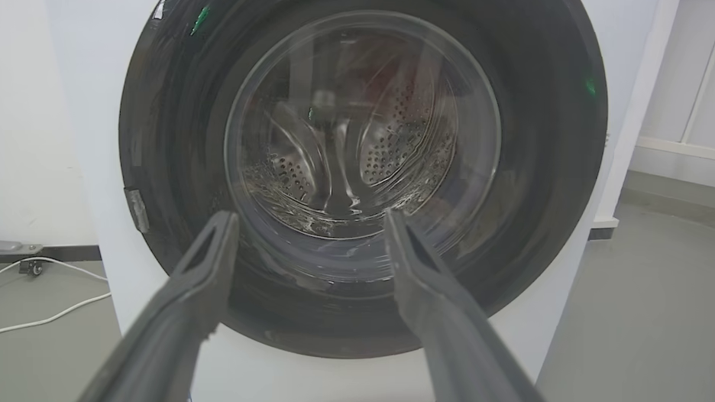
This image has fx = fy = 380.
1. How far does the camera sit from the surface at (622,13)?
About 0.399 m from the camera.
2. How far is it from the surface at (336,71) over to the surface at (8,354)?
My estimate is 0.918 m.
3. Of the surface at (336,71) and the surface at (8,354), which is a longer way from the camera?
I think the surface at (8,354).
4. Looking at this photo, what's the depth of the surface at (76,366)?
Depth: 0.703 m.
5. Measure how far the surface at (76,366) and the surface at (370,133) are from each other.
That's roughly 0.770 m.
